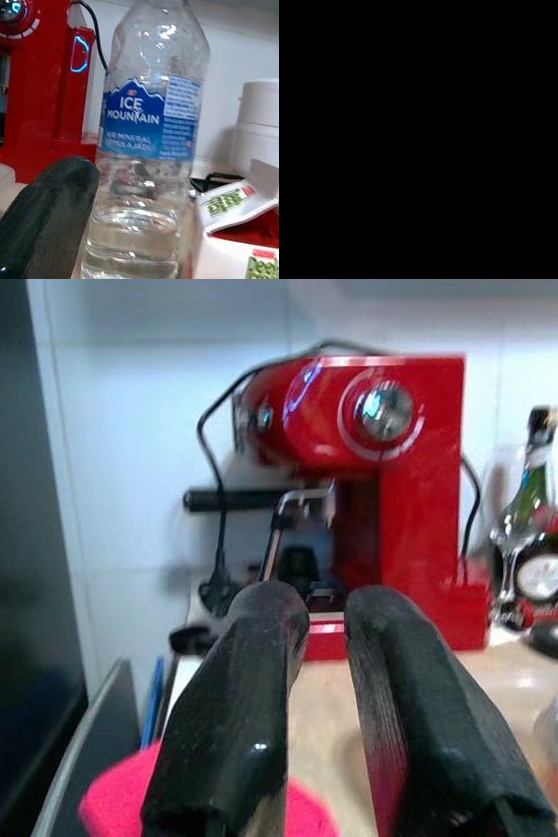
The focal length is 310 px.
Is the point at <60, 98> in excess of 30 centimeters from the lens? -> yes
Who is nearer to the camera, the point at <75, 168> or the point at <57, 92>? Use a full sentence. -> Of the point at <75, 168> and the point at <57, 92>, nearest the camera position is the point at <75, 168>.
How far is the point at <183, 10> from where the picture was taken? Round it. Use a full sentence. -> The range from the camera to the point at <183, 10> is 18 centimeters.
